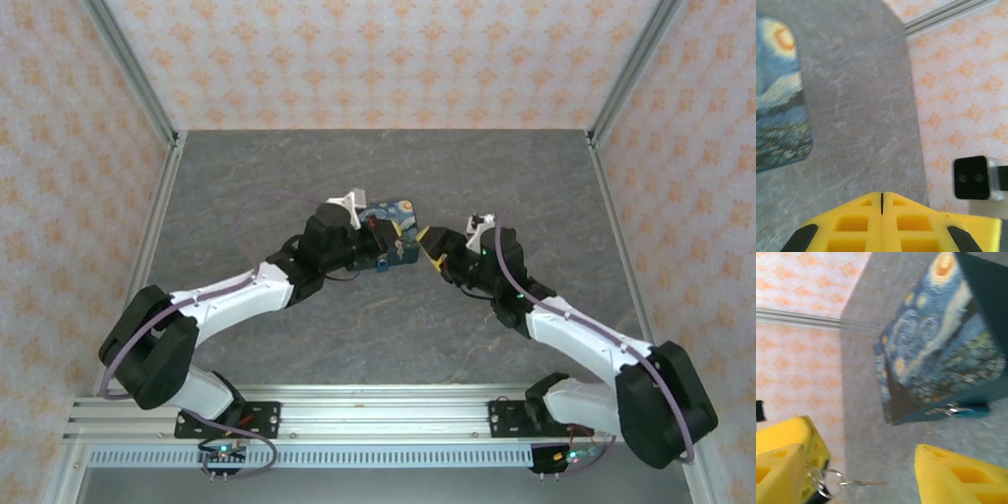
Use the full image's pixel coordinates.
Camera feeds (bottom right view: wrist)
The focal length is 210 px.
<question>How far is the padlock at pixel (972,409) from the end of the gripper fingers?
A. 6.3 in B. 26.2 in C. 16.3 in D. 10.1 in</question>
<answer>A.</answer>
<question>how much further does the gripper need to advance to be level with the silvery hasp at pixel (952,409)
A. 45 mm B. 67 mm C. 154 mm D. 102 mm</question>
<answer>D.</answer>
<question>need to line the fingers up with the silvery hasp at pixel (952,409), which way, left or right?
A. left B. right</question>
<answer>B.</answer>
